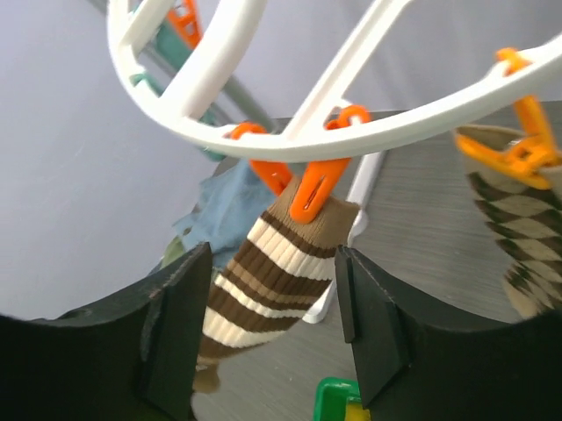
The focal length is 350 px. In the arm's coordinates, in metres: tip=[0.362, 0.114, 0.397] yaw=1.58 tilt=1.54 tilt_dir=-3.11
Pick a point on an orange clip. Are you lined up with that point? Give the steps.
Orange clip: at (322, 174)
Spot straight below the gripper: (459, 390)
Error right in the picture ≈ 0.018 m, after correcting for the viewing angle (in raw pixels, the point is left of the landing spot)
Error up in the picture ≈ 0.048 m
Picture right, in the arm's axes = (cos(yaw), sin(yaw)) = (cos(1.58), sin(1.58)) = (-0.009, 1.000)
Picture up, in the arm's axes = (-sin(yaw), cos(yaw)) = (-1.000, -0.009)
Move = error right × picture right + error up × picture up = 0.018 × (-0.009, 1.000) + 0.048 × (-1.000, -0.009) = (-0.048, 0.018) m
Target = tip + move = (0.362, 0.114) + (-0.048, 0.018) = (0.314, 0.132) m
Distance to move = √((-0.048)² + 0.018²) = 0.051 m
Lined up (within 0.02 m)? 0.051 ≥ 0.02, so no
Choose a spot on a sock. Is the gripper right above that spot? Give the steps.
Sock: at (279, 272)
Spot straight below the gripper: (459, 390)
Error right in the picture ≈ -0.030 m
Error up in the picture ≈ 0.018 m
Picture right, in the arm's axes = (cos(yaw), sin(yaw)) = (cos(1.58), sin(1.58)) = (-0.009, 1.000)
Picture up, in the arm's axes = (-sin(yaw), cos(yaw)) = (-1.000, -0.009)
Move = error right × picture right + error up × picture up = -0.030 × (-0.009, 1.000) + 0.018 × (-1.000, -0.009) = (-0.018, -0.030) m
Target = tip + move = (0.362, 0.114) + (-0.018, -0.030) = (0.344, 0.084) m
Distance to move = √((-0.018)² + (-0.030)²) = 0.035 m
Lined up (within 0.02 m)? 0.035 ≥ 0.02, so no
